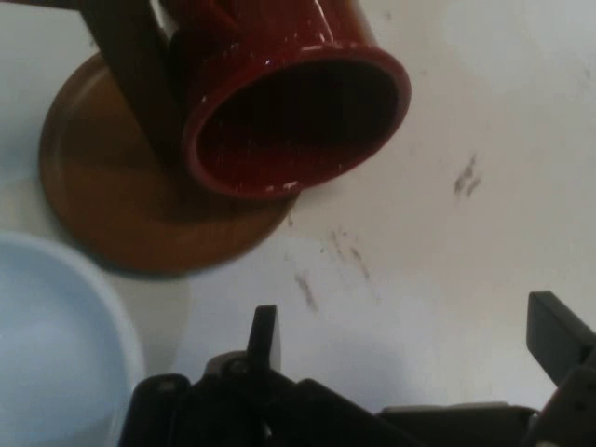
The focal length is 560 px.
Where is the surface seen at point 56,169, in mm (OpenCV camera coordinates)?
(-132, -29, 310)

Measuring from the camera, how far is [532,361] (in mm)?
286

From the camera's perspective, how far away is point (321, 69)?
11.21 inches

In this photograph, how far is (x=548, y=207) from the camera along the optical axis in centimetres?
31.3

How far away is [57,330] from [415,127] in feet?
0.73

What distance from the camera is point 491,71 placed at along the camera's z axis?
1.123ft

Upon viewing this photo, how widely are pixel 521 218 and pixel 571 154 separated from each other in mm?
51

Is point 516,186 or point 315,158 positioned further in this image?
point 516,186

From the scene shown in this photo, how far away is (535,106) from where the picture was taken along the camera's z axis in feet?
1.09

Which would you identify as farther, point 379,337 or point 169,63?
point 379,337

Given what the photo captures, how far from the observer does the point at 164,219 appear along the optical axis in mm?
305

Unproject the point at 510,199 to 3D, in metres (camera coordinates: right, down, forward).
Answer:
(0.118, -0.013, 0.315)

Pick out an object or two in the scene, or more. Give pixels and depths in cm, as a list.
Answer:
- red mug (296, 104): 29.2 cm
- light blue bowl (51, 347): 27.8 cm

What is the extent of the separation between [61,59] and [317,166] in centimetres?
18.8

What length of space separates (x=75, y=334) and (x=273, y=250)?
0.11 m

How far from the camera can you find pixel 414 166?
0.32 metres

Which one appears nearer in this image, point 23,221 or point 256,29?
point 256,29

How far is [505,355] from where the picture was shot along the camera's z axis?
0.29m
